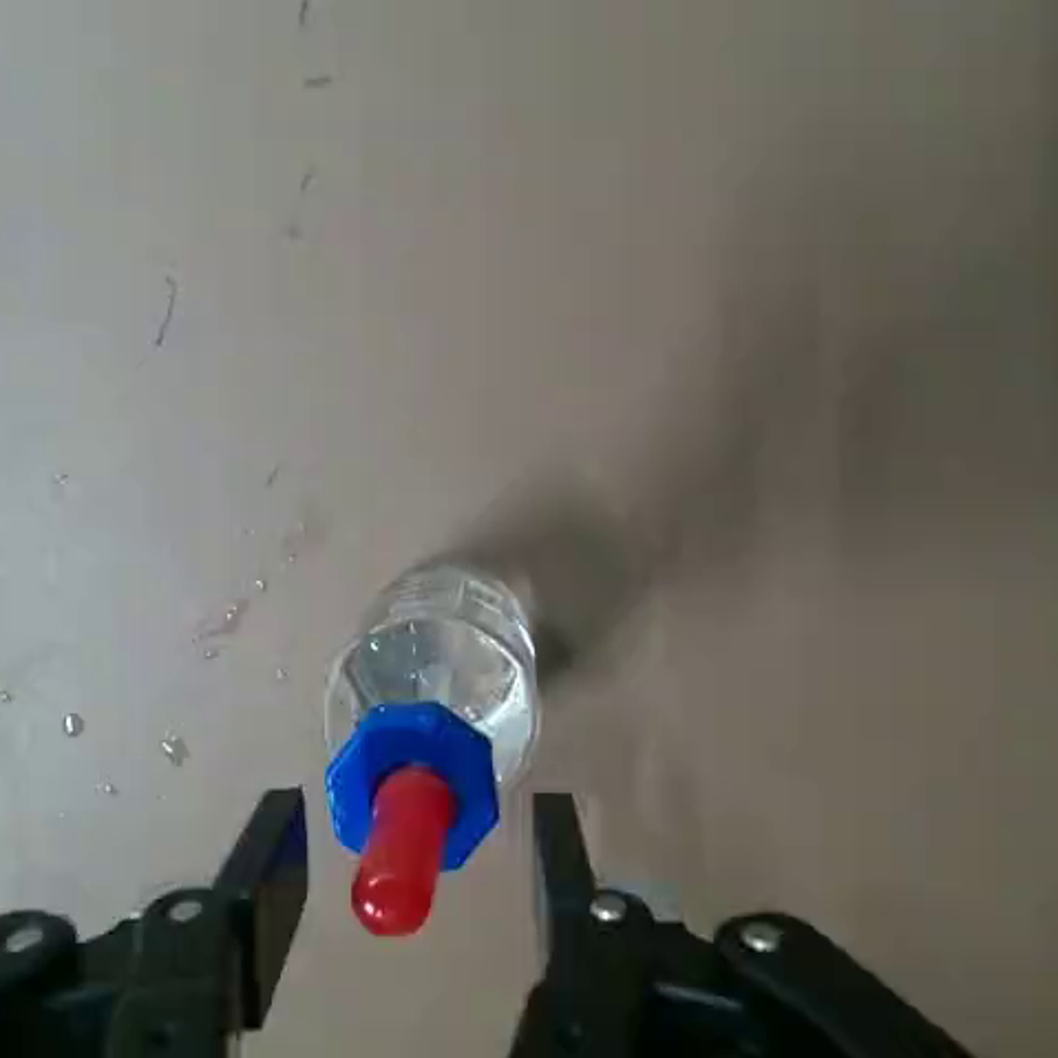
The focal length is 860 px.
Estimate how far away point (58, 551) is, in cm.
27.4
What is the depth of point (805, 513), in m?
0.266
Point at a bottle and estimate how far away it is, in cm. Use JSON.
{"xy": [445, 648], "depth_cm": 21.7}
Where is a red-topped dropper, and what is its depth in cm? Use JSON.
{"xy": [414, 805], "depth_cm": 16.1}
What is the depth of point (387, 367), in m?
0.261
